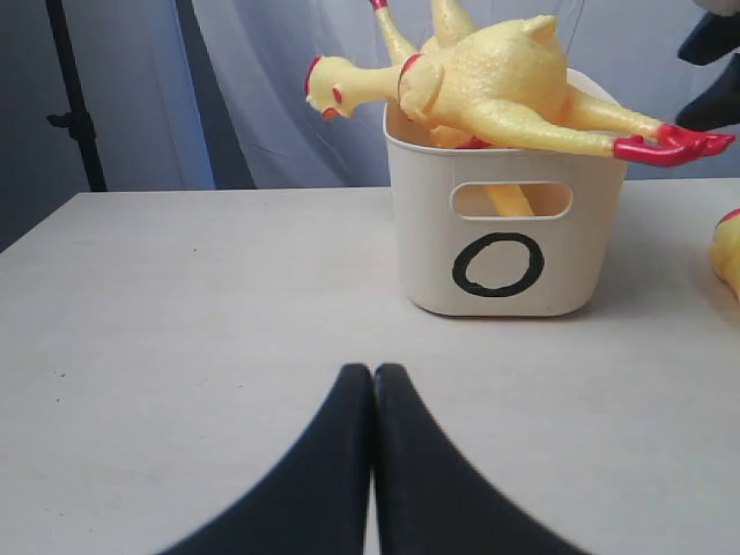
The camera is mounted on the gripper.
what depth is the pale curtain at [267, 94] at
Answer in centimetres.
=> 101.0 cm.
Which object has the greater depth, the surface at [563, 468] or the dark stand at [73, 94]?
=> The dark stand at [73, 94] lies farther out.
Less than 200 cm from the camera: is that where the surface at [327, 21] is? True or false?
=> true
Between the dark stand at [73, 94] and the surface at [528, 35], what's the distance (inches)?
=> Straight line: 26.9 in.
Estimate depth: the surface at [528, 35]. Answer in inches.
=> It's about 15.0 in away.
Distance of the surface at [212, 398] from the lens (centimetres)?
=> 40.3 cm or so.
